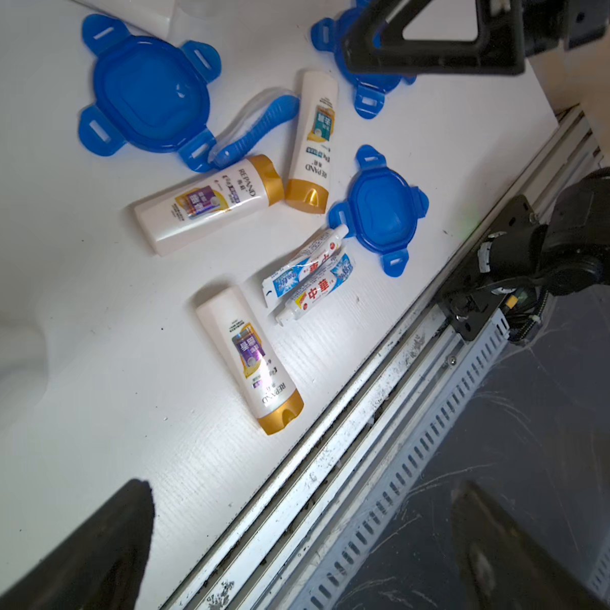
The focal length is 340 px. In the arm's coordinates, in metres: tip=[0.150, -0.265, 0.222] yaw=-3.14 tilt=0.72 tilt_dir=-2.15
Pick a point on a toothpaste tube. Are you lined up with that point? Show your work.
Toothpaste tube: at (318, 250)
Where the gripper would land if lowered vertically: (193, 397)
Gap right in the image ≈ 0.103 m
Gap up in the image ≈ 0.120 m
Image right, in the arm's axes = (cos(yaw), sin(yaw)) = (cos(-3.14), sin(-3.14)) = (-1.000, -0.002)
Image up, in the arm's axes = (-sin(yaw), cos(yaw)) = (0.002, -1.000)
Move = gap right × image right + gap up × image up = 0.103 × (-1.000, -0.002) + 0.120 × (0.002, -1.000) = (-0.103, -0.120) m
New position = tip + move = (0.150, -0.265) + (-0.103, -0.120) = (0.047, -0.385) m
Distance to move = √((-0.103)² + (-0.120)²) = 0.158 m
Lined up (within 0.02 m)? 0.158 ≥ 0.02, so no
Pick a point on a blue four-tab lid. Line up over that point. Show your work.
Blue four-tab lid: at (383, 208)
Where the gripper would land if lowered vertically: (193, 397)
Gap right in the image ≈ 0.178 m
Gap up in the image ≈ 0.171 m
Image right, in the arm's axes = (cos(yaw), sin(yaw)) = (cos(-3.14), sin(-3.14)) = (-1.000, -0.002)
Image up, in the arm's axes = (-sin(yaw), cos(yaw)) = (0.002, -1.000)
Move = gap right × image right + gap up × image up = 0.178 × (-1.000, -0.002) + 0.171 × (0.002, -1.000) = (-0.178, -0.171) m
New position = tip + move = (0.150, -0.265) + (-0.178, -0.171) = (-0.028, -0.436) m
Distance to move = √((-0.178)² + (-0.171)²) = 0.247 m
Already lined up (within 0.02 m)? 0.247 ≥ 0.02, so no
